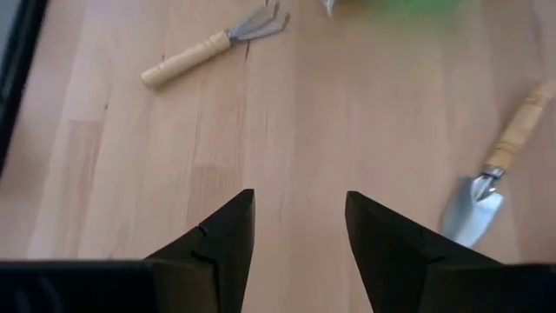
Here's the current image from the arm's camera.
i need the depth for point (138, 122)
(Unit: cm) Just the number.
27.3
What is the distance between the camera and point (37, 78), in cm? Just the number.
29.1
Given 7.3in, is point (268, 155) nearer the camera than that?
No
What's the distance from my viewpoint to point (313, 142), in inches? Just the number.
10.2
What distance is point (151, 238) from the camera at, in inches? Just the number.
9.7
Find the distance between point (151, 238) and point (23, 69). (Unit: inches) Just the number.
9.1
